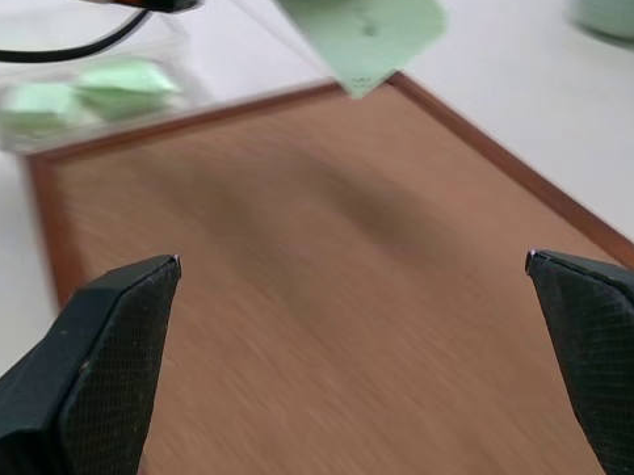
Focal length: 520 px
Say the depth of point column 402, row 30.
Looks like 21.7 cm.

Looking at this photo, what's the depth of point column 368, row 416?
It's 21.8 cm away.

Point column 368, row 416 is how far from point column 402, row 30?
That's roughly 16.4 cm.

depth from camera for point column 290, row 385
Somewhere near 22.7 cm.

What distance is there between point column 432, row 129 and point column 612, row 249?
About 15.4 cm.

